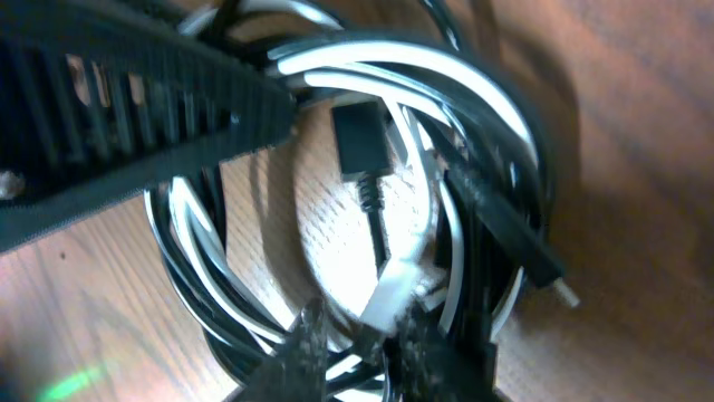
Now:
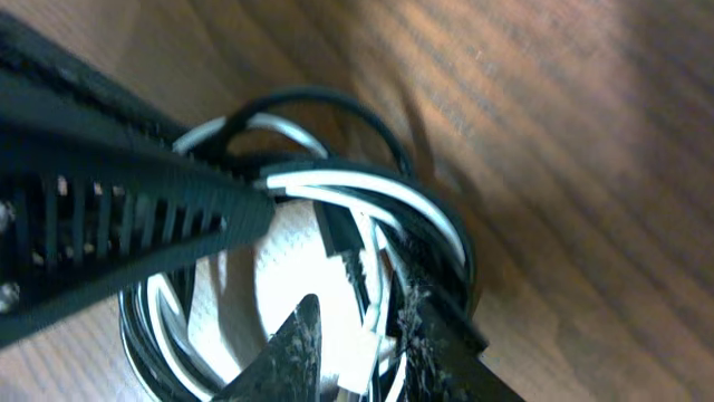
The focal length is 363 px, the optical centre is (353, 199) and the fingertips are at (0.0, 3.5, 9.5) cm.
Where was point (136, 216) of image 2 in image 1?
[134, 108]
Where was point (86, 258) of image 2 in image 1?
[88, 155]
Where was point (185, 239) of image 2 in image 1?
[192, 137]
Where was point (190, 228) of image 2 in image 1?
[195, 123]
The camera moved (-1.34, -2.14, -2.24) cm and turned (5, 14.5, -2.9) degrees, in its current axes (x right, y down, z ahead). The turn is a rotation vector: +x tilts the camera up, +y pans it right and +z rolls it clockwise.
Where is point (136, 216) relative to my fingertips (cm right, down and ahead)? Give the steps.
In image 1: (134, 108)
Lens distortion: small
Corrected for the turn = (134, 108) rotated by (-5, -14.5, 2.9) degrees = (-5, 110)
Parallax in x = -5 - 136 = -141 px
Pixels from centre = -5 - 353 = -358 px
Depth = (focal length × move right - pixels from centre × move ahead) / parallax = (363 × (-1.34) - (-358) × (-2.24)) / (-141) = (-486.42 - 801.92) / (-141) = -1288.34 / (-141) = 9.1 cm
Right of the camera = (x - centre x) × depth / focal length = (136 - 353) × 9.1 / 363 = -5.4 cm
Down from the camera = (y - centre y) × depth / focal length = (216 - 199) × 9.1 / 363 = 0.4 cm
From the fingertips = (right, down, depth) - fingertips = (-5.4, 0.4, 9.1) - (0.0, 3.5, 9.5) = (-5.4, -3.1, -0.4) cm
Between the fingers? no
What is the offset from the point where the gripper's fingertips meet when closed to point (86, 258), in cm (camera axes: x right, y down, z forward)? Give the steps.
In image 1: (88, 155)
Lens distortion: small
Corrected for the turn = (88, 155) rotated by (-5, -14.5, 2.9) degrees = (-82, 160)
Parallax in x = -82 - 86 = -168 px
Pixels from centre = -82 - 353 = -435 px
Depth = (focal length × move right - pixels from centre × move ahead) / parallax = (363 × (-1.34) - (-435) × (-2.24)) / (-168) = (-486.42 - 974.4) / (-168) = -1460.82 / (-168) = 8.7 cm
Right of the camera = (x - centre x) × depth / focal length = (86 - 353) × 8.7 / 363 = -6.4 cm
Down from the camera = (y - centre y) × depth / focal length = (258 - 199) × 8.7 / 363 = 1.4 cm
From the fingertips = (right, down, depth) - fingertips = (-6.4, 1.4, 8.7) - (0.0, 3.5, 9.5) = (-6.4, -2.1, -0.8) cm
Between the fingers? no
